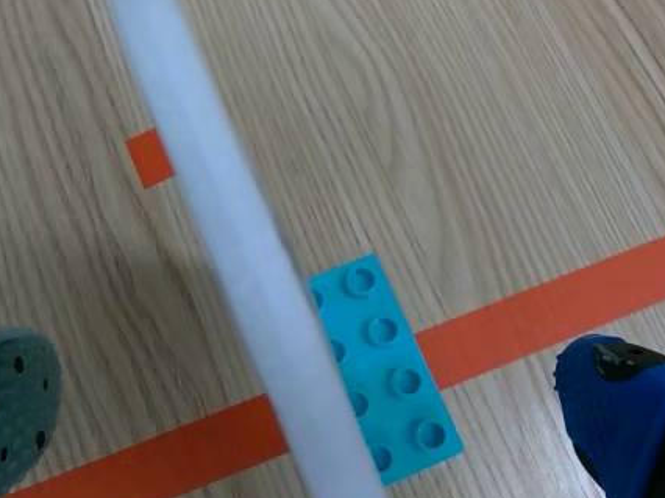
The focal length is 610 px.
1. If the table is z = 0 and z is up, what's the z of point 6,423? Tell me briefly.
It's 98 millimetres up.
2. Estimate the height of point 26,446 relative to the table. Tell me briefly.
Its height is 92 millimetres.
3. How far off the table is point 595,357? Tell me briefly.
Its height is 97 millimetres.
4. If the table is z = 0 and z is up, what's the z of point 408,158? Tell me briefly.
Its height is 0 millimetres.
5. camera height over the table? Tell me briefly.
It's 196 millimetres up.
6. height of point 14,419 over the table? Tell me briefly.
Its height is 97 millimetres.
